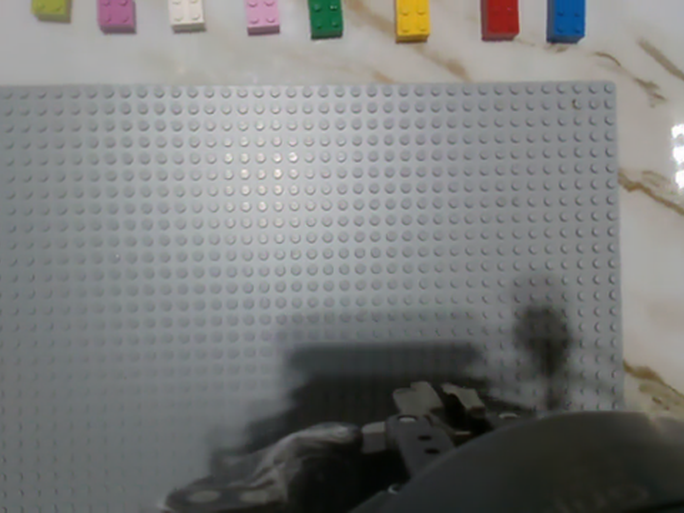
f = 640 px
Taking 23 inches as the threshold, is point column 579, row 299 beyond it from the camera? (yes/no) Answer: no
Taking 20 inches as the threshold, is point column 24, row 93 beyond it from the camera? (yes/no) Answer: no
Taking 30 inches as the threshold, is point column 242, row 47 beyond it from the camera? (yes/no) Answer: no
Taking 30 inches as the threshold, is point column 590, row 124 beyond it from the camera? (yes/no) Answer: no
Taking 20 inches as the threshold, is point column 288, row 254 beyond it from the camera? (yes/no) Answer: no
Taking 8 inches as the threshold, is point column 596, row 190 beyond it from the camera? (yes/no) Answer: yes
